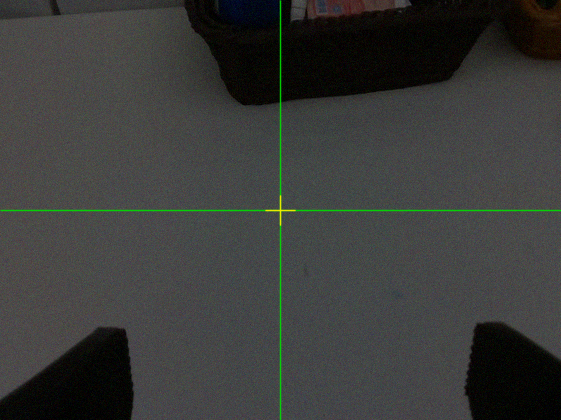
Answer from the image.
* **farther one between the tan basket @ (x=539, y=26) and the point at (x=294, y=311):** tan basket @ (x=539, y=26)
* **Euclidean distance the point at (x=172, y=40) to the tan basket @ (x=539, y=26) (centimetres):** 37.2
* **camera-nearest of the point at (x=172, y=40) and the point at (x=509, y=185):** point at (x=509, y=185)
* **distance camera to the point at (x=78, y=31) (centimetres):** 58.9
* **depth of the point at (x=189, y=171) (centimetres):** 46.3
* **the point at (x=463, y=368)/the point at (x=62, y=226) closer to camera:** point at (x=463, y=368)
